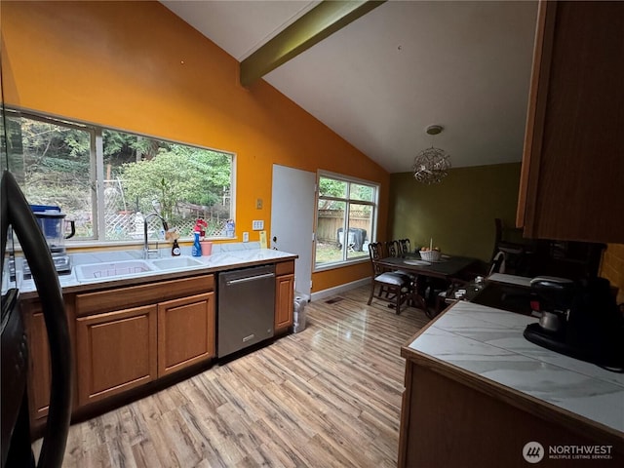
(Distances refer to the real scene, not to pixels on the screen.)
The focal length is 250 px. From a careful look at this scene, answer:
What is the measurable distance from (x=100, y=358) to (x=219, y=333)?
756mm

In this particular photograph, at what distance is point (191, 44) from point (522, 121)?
3.67 metres

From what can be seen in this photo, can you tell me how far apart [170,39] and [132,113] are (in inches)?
30.1

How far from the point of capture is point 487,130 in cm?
328

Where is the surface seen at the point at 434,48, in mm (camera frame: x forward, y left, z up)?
(2186, -1059, 1607)

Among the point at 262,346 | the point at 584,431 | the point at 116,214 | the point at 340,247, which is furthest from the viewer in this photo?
the point at 340,247

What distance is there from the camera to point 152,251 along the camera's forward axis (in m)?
2.17

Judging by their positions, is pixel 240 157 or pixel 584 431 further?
pixel 240 157

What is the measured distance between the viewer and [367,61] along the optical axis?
2.42m

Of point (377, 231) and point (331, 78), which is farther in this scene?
point (377, 231)

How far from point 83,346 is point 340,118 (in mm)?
3448

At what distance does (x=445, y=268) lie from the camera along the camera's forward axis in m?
3.21

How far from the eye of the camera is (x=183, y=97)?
7.43 feet

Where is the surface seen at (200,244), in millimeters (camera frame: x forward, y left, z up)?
(2369, 1047, -96)

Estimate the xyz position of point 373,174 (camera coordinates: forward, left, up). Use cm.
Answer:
(474, -116, 112)

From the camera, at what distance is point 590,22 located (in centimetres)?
60

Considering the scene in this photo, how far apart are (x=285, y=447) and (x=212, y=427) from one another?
18.4 inches

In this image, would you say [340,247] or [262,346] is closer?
[262,346]

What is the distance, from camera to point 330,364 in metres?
2.20

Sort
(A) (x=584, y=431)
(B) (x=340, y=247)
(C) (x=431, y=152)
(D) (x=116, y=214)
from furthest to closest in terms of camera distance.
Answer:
(B) (x=340, y=247) > (C) (x=431, y=152) > (D) (x=116, y=214) > (A) (x=584, y=431)

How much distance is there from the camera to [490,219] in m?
4.20

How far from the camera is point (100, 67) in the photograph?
72.4 inches

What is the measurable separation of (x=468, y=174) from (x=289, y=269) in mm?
3709
